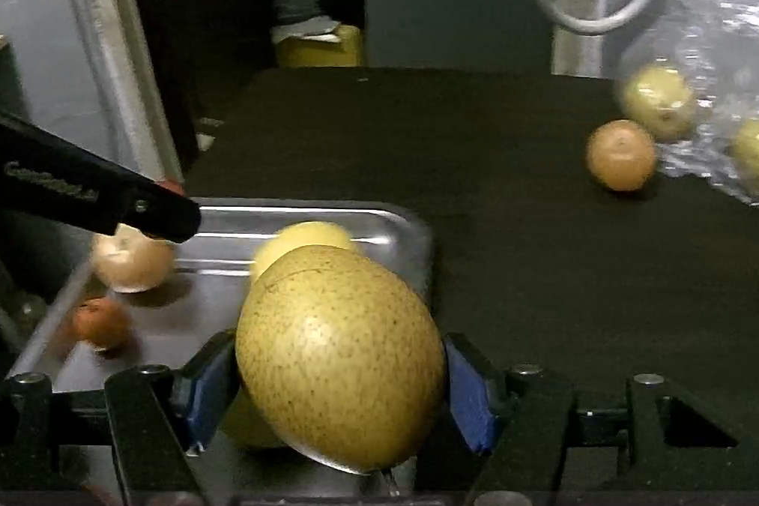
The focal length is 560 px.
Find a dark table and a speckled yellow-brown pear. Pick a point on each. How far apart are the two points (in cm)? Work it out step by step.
Dark table: at (521, 294), depth ~ 28.8 cm
Speckled yellow-brown pear: at (339, 361), depth ~ 11.7 cm
Difference across the image ~ 9.8 cm
Depth difference = 28.8 - 11.7 = 17.1 cm
Total distance = sqrt(difference across the image**2 + depth difference**2) = sqrt(9.8**2 + 17.1**2) = 19.7 cm
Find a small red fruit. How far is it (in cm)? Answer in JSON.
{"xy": [100, 324], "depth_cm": 27.1}
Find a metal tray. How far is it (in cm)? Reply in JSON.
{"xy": [409, 226], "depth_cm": 31.7}
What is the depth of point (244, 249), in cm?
33.8
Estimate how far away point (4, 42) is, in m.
0.870
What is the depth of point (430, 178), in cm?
37.9
